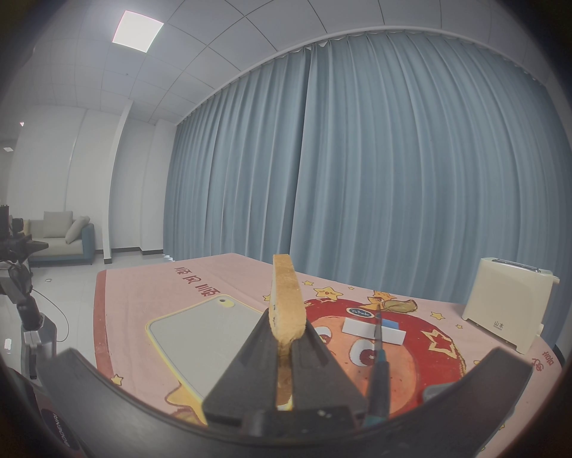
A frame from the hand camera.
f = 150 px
Query: How far off is the spot at pixel x=372, y=108 from whoever took this picture?
A) 37.6 centimeters
B) 17.5 centimeters
C) 8.1 centimeters
D) 81.0 centimeters
Result: D
Query: So how far away from us is the white card seen at x=372, y=329 in this picture?
A) 22.8 centimeters
B) 12.6 centimeters
Result: A
Query: Tell me the distance from the camera to the spot at pixel x=282, y=248.
A) 115.8 centimeters
B) 55.9 centimeters
Result: A
Query: Give the depth of the spot at pixel x=208, y=130 relative to the camera.
A) 85.9 centimeters
B) 182.2 centimeters
Result: B
Query: Are the camera and the spot at pixel x=316, y=103 more than 68 centimeters apart?
A) No
B) Yes
Result: B
Query: Give me the depth of the spot at pixel x=237, y=89.
A) 300.8 centimeters
B) 1134.0 centimeters
C) 154.9 centimeters
D) 584.1 centimeters
Result: C
Query: I'd like the distance from the camera to the spot at pixel x=250, y=140.
A) 138.1 centimeters
B) 51.3 centimeters
C) 226.6 centimeters
D) 84.1 centimeters
Result: A
Query: Can you tell how far the spot at pixel x=350, y=261 is from the camera?
A) 180.1 centimeters
B) 91.5 centimeters
Result: B
